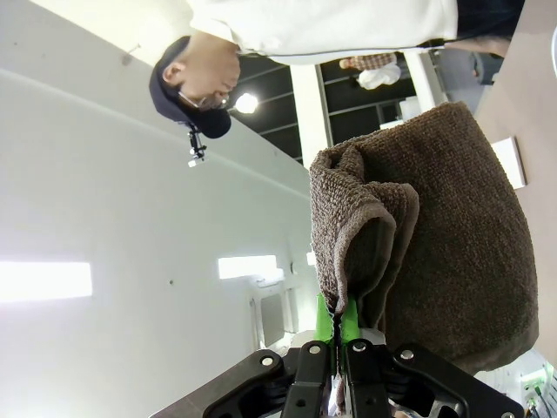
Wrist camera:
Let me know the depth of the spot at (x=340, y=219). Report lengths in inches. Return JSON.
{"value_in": 4.8}

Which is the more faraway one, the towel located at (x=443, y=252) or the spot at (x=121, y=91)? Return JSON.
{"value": "spot at (x=121, y=91)"}

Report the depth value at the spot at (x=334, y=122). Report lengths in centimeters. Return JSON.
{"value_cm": 637.9}

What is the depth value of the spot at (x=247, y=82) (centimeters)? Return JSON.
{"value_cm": 622.6}

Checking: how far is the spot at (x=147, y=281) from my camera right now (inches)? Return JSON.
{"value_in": 73.1}

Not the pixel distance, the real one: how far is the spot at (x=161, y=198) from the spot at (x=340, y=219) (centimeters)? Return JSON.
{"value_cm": 213.8}

